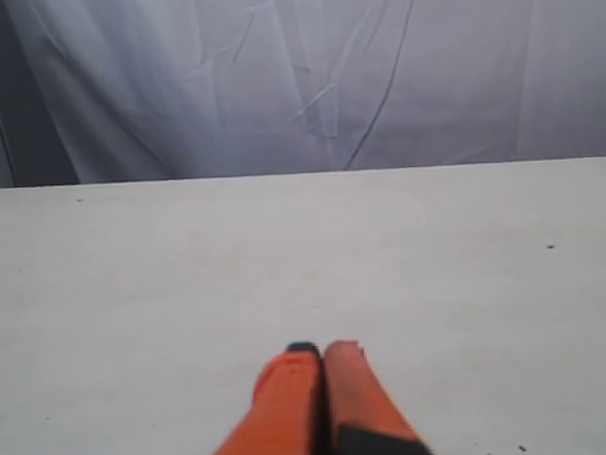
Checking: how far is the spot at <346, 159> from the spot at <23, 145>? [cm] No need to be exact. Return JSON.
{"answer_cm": 51}

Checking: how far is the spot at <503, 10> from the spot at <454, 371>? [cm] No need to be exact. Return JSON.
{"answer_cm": 53}

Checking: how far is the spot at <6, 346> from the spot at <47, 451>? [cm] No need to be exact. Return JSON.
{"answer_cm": 12}

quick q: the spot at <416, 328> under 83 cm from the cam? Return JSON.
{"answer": true}

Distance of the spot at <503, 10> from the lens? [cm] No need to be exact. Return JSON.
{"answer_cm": 77}

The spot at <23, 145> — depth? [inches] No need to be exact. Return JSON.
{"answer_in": 39}

